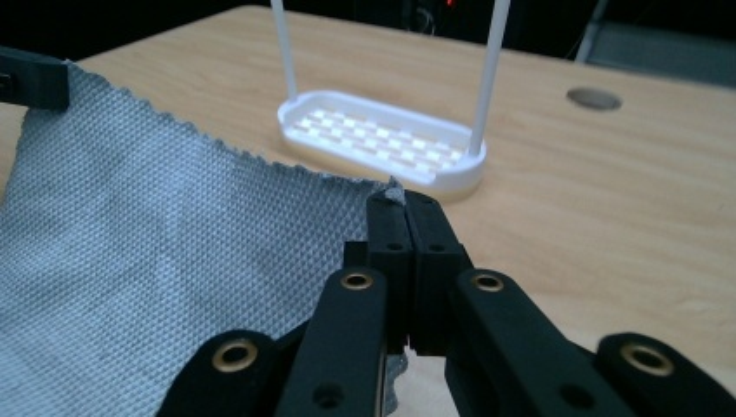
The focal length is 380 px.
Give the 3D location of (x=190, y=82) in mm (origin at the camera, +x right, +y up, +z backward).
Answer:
(-193, 137, -409)

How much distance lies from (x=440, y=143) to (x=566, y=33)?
1.789 meters

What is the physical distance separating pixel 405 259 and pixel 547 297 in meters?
0.151

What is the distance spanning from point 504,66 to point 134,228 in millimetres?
404

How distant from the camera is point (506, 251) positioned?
0.222 meters

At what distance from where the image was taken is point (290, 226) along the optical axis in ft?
0.495

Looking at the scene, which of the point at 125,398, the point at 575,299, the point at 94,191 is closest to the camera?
the point at 125,398

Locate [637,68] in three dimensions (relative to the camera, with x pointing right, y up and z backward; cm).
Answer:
(96.8, 49.9, -133.8)

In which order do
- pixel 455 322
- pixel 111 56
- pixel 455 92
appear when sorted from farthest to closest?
pixel 111 56 → pixel 455 92 → pixel 455 322

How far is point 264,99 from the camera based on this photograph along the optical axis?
0.376 meters

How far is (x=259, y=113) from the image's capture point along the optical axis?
0.353m

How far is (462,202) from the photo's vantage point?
0.838 feet

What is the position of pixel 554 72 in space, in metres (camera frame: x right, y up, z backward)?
(0.207, 0.150, -0.414)

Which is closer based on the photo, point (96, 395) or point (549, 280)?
point (96, 395)

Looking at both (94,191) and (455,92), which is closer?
(94,191)

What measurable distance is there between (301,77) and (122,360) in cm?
33.2

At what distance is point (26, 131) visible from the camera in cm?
19.1

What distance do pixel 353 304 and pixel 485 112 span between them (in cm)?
19.4

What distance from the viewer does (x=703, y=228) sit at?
23.3cm

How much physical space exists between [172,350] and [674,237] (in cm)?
27.6

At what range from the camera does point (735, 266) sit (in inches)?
8.30

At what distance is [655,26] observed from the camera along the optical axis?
1.474 m

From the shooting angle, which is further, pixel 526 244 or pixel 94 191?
pixel 526 244
